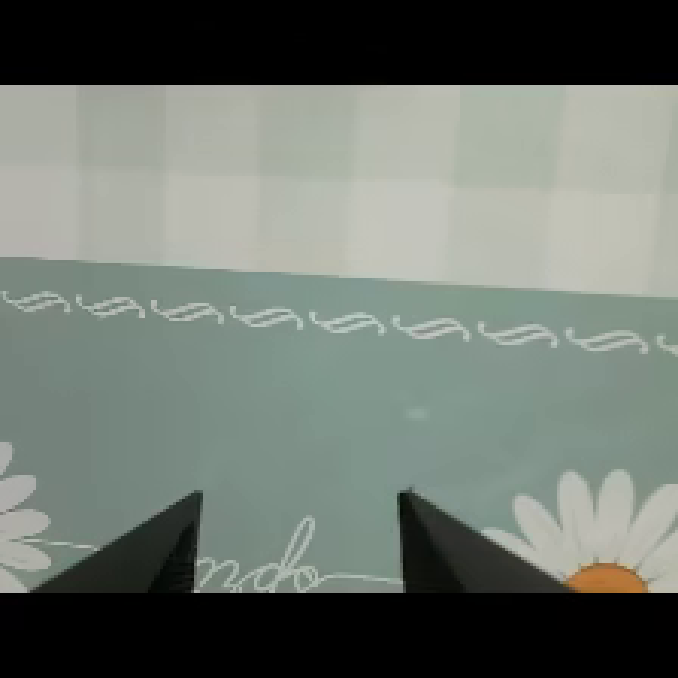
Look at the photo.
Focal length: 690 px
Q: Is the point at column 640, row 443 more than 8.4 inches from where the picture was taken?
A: yes
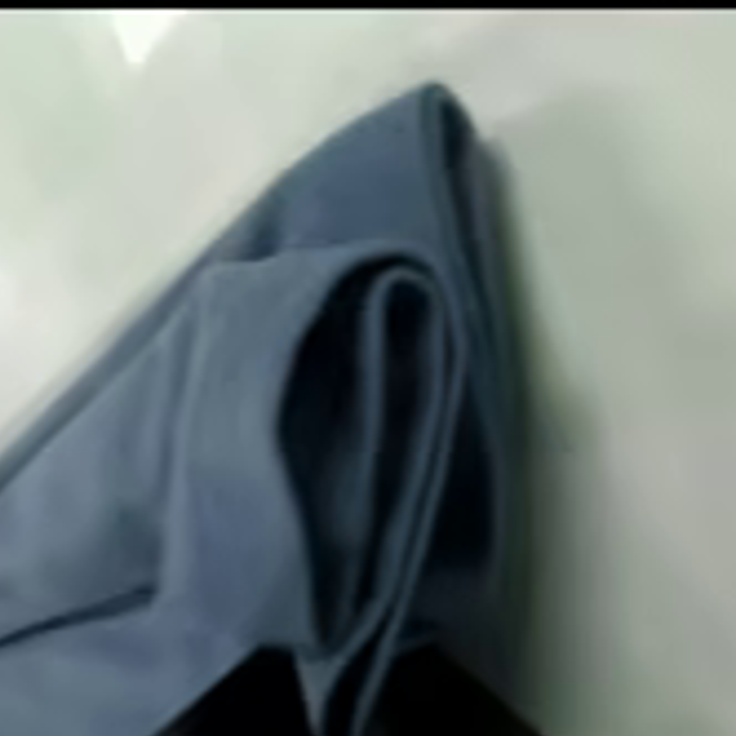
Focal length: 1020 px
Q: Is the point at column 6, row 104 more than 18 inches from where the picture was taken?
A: no
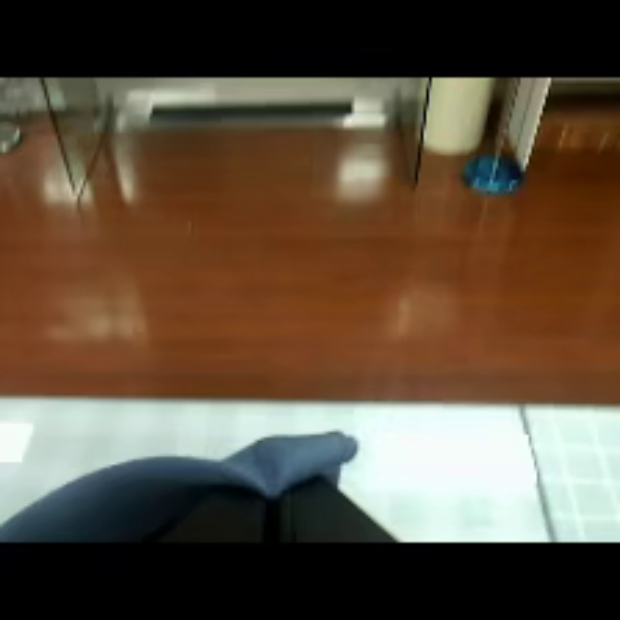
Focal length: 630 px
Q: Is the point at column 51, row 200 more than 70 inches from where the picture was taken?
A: no
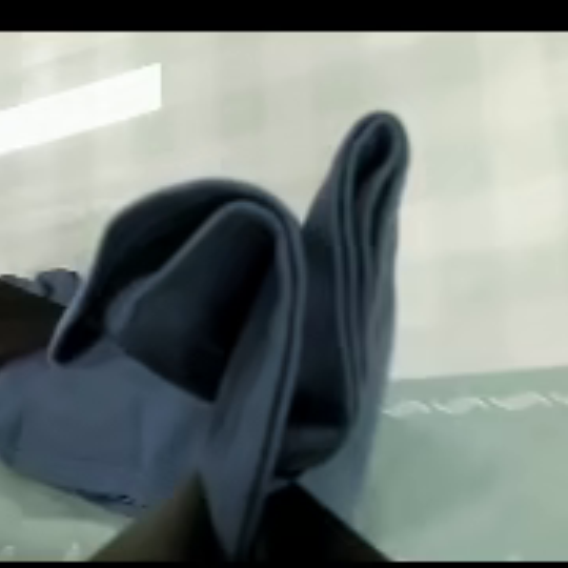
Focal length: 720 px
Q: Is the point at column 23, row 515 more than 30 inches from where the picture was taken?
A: no
